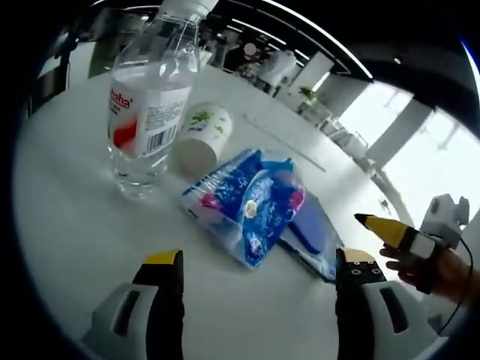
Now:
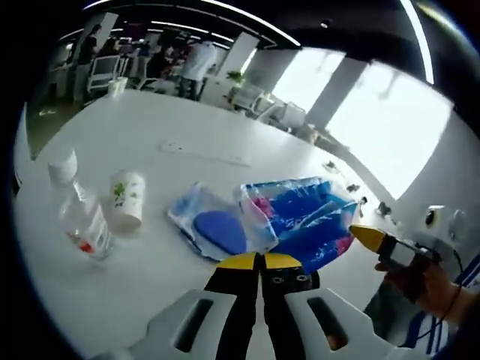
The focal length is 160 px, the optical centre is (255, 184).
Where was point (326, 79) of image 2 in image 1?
[392, 117]
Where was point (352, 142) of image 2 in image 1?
[403, 188]
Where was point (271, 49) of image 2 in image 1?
[343, 76]
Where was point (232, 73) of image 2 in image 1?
[305, 89]
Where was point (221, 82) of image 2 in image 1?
[293, 94]
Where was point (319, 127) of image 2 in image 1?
[378, 165]
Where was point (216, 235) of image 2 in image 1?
[296, 219]
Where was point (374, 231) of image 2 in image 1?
moved
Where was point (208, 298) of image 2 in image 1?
on the gripper
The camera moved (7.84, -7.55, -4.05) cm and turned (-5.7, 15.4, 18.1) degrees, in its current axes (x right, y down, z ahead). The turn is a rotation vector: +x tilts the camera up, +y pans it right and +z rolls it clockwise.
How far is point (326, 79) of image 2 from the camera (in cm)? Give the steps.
Same point in image 1: (392, 117)
Lens distortion: too large to triangulate
Depth: about 252.4 cm
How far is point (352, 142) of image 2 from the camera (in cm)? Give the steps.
Same point in image 1: (403, 188)
Lens distortion: too large to triangulate
Depth: about 210.9 cm
